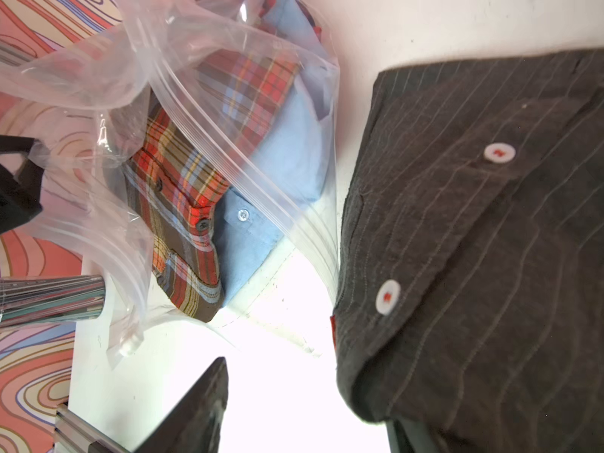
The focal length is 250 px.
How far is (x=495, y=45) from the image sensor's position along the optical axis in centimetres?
19.0

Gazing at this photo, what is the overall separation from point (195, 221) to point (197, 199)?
0.059 feet

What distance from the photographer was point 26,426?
0.542 m

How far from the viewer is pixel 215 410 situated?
0.273 ft

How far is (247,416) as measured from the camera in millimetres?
282

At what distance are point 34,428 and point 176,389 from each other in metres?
0.477

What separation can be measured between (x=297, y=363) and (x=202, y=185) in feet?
0.604

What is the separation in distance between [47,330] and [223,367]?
0.762 meters

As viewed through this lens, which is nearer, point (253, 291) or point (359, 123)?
point (359, 123)

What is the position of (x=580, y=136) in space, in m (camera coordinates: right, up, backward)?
(0.137, 0.041, -0.121)

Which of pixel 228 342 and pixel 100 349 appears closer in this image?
pixel 228 342

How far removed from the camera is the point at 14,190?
0.601 feet

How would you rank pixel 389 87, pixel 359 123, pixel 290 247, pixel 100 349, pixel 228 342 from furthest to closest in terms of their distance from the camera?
1. pixel 100 349
2. pixel 228 342
3. pixel 290 247
4. pixel 359 123
5. pixel 389 87

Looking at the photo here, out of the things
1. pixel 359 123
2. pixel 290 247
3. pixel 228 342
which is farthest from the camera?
pixel 228 342

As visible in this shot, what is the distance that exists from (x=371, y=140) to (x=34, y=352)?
0.801 meters

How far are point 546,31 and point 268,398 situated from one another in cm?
37.5

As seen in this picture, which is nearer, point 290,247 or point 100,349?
point 290,247

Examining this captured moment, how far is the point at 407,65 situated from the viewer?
0.227 meters

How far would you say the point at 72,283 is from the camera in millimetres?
499

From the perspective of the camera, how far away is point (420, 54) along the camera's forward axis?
0.222 meters

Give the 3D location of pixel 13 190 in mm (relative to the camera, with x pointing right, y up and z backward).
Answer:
(-202, 24, -182)

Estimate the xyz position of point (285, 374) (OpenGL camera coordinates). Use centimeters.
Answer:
(-1.7, -14.2, -26.1)

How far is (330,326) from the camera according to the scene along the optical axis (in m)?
0.240
